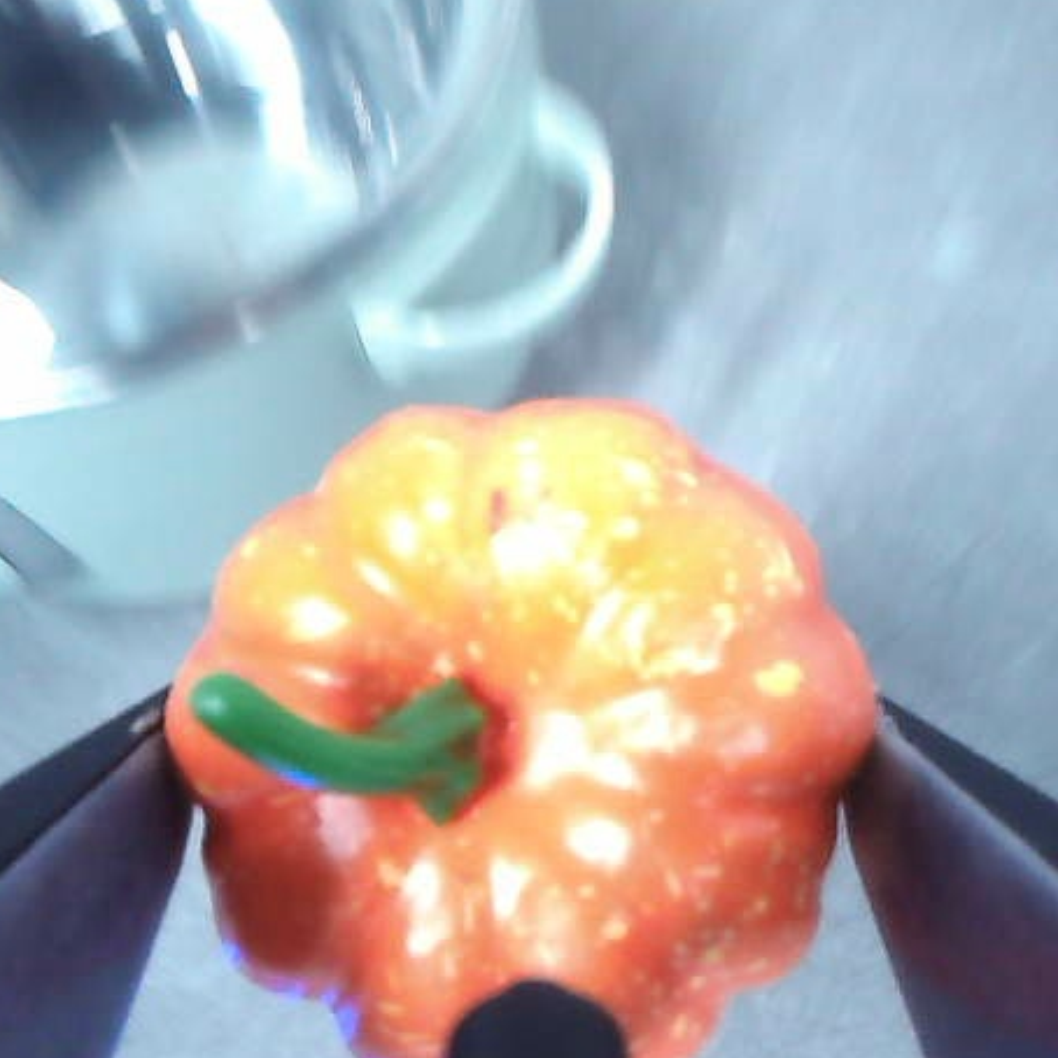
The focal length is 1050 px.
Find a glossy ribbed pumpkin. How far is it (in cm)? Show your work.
Pixel: (539, 758)
Edges: (168, 735), (872, 735)
Apparent span = 872 - 168 = 704 px
True span ~ 7.3 cm
Distance = focal length * true span / apparent span = 1050 * 7.3 / 704 = 10.9 cm
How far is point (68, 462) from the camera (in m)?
0.236
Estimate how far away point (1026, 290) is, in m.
0.372
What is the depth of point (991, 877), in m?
0.098
